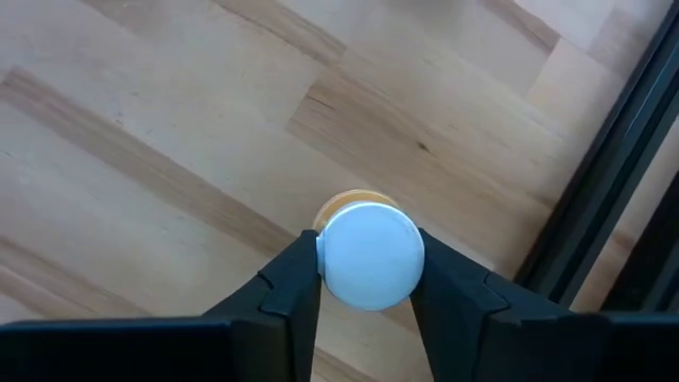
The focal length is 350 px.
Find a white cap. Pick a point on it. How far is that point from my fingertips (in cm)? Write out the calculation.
Where the fingertips would meet: at (370, 247), depth ≈ 10.9 cm
White cap: at (368, 244), depth ≈ 8.5 cm
Forward = object depth − fingertip depth = 8.5 − 10.9 = -2.4 cm
Right of the fingertips ≈ -0.3 cm
Down from the fingertips ≈ -0.5 cm
Total distance = √(forward² + right² + down²) = √((-2.4)² + (-0.3)² + (-0.5)²) = 2.5 cm
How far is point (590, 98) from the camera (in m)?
0.19
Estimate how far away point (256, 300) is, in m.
0.06
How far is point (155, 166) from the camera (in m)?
0.17
